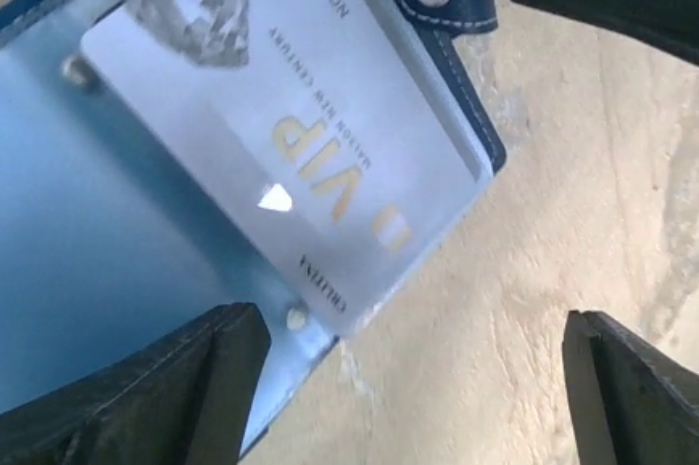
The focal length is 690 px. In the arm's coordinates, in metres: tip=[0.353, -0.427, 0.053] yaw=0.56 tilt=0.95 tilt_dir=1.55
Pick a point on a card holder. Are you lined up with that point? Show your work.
Card holder: at (58, 190)
Where the gripper would land if lowered vertically: (364, 305)
Gap right in the picture ~ -0.062 m
Gap up in the picture ~ 0.028 m
Picture right, in the arm's axes = (cos(yaw), sin(yaw)) = (cos(0.56), sin(0.56)) = (0.847, 0.531)
Picture up, in the arm's axes = (-sin(yaw), cos(yaw)) = (-0.531, 0.847)
Move = gap right * picture right + gap up * picture up = -0.062 * (0.847, 0.531) + 0.028 * (-0.531, 0.847) = (-0.067, -0.009) m
Target = tip + move = (0.353, -0.427) + (-0.067, -0.009) = (0.286, -0.436) m
Distance to move = sqrt((-0.067)**2 + (-0.009)**2) = 0.068 m
Lined up (within 0.02 m)? 0.068 >= 0.02, so no
